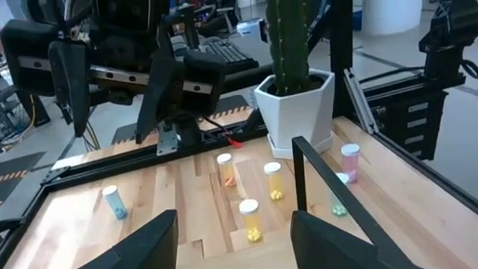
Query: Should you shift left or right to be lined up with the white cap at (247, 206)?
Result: Right.
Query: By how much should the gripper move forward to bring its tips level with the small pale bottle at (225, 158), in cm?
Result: 41.7 centimeters.
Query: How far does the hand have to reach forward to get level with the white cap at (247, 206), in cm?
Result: 27.7 centimeters.
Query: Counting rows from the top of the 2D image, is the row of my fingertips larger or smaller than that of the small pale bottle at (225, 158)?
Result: Larger.
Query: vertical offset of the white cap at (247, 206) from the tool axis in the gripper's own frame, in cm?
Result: 13.3 centimeters down.
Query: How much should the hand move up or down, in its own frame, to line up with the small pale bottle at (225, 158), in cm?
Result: 10.9 centimeters down.
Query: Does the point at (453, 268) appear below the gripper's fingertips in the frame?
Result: Yes.
